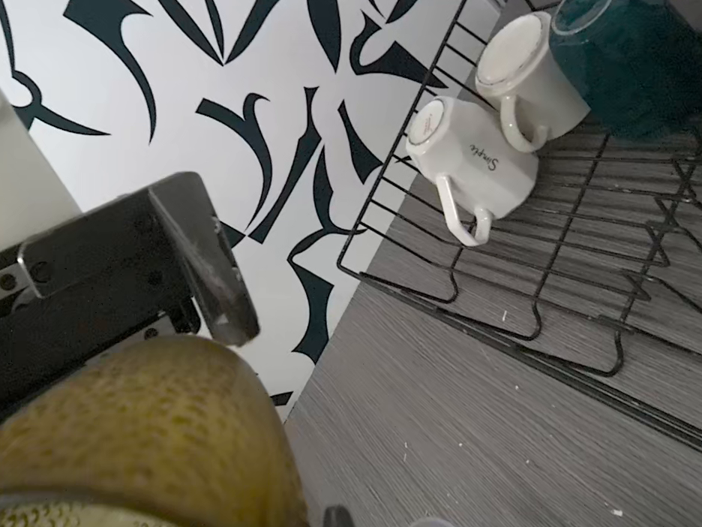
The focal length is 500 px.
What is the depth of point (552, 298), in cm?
44.1
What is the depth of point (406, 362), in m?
0.558
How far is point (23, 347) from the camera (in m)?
0.181
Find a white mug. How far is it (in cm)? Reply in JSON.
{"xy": [482, 174], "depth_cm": 45.4}
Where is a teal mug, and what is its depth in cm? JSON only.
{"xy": [637, 61], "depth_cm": 34.7}
